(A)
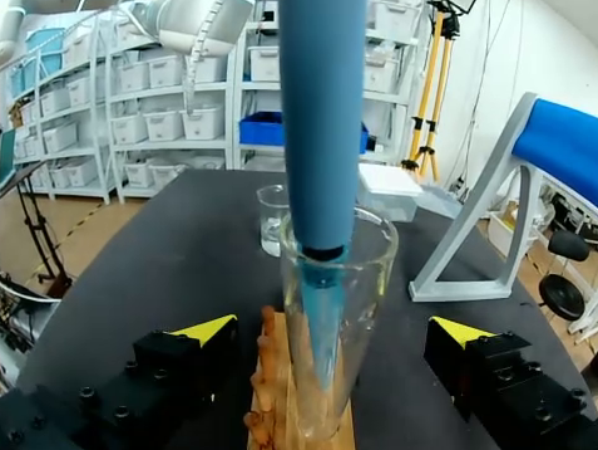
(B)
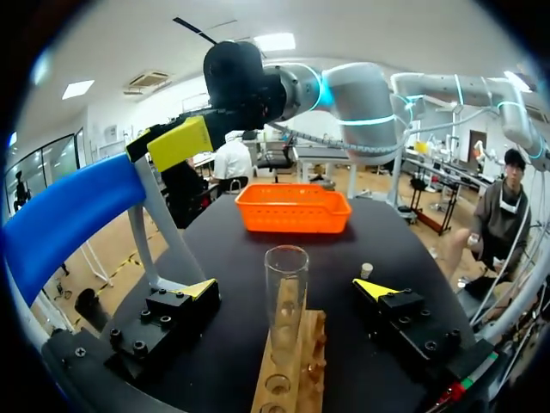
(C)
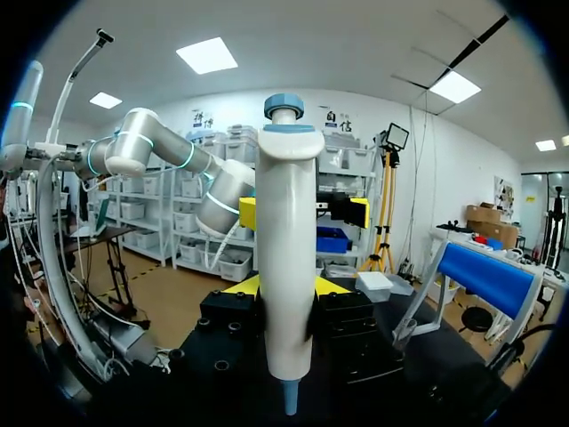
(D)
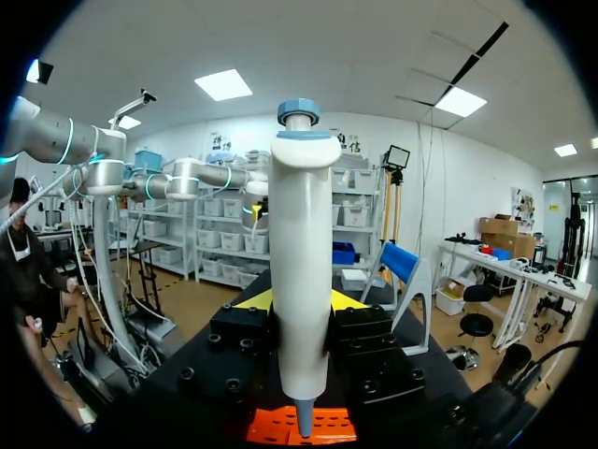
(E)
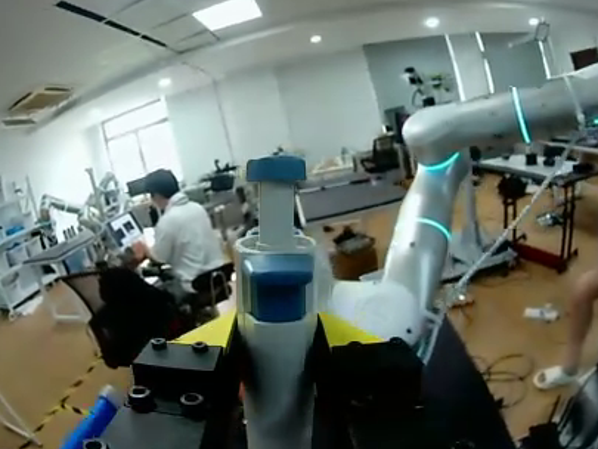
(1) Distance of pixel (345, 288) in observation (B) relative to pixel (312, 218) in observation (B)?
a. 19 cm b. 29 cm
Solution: a. 19 cm
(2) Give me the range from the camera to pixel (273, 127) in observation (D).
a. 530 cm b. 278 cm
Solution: b. 278 cm
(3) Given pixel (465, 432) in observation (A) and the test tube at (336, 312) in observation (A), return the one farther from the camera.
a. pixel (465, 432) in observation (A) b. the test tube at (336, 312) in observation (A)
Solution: a. pixel (465, 432) in observation (A)
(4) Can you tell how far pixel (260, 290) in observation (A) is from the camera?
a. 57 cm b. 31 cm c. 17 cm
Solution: b. 31 cm
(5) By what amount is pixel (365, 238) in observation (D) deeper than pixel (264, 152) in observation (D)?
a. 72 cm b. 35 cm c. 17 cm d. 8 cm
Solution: b. 35 cm
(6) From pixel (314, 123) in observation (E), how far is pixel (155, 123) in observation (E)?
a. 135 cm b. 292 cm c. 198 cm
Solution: b. 292 cm
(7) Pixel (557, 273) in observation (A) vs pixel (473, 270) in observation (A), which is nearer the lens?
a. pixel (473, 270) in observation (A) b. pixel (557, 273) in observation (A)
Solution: a. pixel (473, 270) in observation (A)
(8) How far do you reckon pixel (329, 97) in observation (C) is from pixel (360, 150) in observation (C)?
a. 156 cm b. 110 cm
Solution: b. 110 cm
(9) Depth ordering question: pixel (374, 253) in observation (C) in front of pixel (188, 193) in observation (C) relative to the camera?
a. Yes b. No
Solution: a. Yes
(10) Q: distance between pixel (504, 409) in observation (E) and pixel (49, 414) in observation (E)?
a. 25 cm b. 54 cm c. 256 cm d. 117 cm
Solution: c. 256 cm
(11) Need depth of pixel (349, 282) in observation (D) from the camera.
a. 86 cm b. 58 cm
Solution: a. 86 cm
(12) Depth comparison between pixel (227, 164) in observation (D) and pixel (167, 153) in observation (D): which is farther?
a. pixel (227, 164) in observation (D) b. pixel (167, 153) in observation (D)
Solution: b. pixel (167, 153) in observation (D)
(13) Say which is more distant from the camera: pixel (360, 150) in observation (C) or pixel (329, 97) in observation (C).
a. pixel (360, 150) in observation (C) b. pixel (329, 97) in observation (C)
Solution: b. pixel (329, 97) in observation (C)
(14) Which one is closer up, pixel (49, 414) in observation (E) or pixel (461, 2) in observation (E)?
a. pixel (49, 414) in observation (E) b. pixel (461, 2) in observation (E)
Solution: a. pixel (49, 414) in observation (E)
